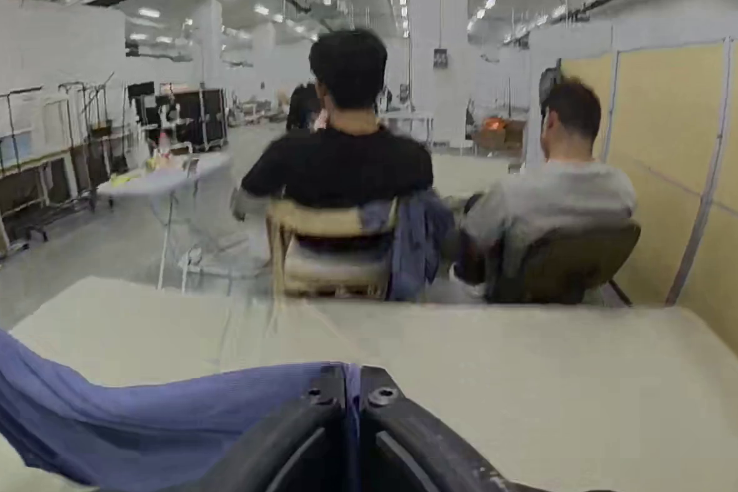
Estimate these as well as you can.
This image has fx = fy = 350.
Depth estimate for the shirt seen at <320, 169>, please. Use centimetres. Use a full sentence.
In camera coordinates, the shirt seen at <320, 169> has a depth of 92.7 centimetres.

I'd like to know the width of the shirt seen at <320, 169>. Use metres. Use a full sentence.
Edge to edge, the shirt seen at <320, 169> spans 0.208 metres.

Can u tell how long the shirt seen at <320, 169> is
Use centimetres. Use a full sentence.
In real life, the shirt seen at <320, 169> is about 51.3 centimetres long.

